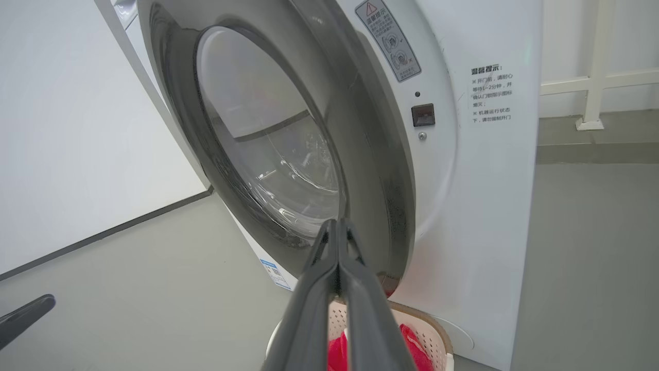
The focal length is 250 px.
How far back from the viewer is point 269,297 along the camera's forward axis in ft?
2.51

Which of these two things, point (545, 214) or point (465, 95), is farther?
point (545, 214)

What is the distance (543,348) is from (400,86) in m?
0.54

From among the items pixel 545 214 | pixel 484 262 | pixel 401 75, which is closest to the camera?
pixel 401 75

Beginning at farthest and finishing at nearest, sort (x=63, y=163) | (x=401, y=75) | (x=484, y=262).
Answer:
(x=63, y=163) > (x=484, y=262) > (x=401, y=75)

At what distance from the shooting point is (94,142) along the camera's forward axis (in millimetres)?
1158

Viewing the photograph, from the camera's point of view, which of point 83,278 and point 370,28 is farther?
point 83,278

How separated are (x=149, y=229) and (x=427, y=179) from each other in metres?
1.64

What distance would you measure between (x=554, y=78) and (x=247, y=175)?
1.07 meters

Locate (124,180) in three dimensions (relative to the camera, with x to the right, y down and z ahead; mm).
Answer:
(-1063, -30, 1266)

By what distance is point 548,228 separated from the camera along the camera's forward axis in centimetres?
65.6

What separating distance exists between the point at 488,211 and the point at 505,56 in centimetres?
15.5

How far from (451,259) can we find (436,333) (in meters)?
0.15

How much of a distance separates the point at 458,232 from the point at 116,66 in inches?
59.05

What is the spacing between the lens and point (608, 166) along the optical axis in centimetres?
75.2

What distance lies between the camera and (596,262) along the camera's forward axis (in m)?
0.54

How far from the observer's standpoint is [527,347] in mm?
449

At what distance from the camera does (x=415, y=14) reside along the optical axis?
22.0cm

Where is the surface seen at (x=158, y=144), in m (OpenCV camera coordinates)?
(-0.882, -0.216, 1.273)

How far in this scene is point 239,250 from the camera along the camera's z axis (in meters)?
1.00

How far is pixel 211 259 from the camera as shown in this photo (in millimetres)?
1012

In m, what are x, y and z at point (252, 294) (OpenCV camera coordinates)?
(-0.246, 0.345, 0.796)

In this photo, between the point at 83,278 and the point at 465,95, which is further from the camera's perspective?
the point at 83,278
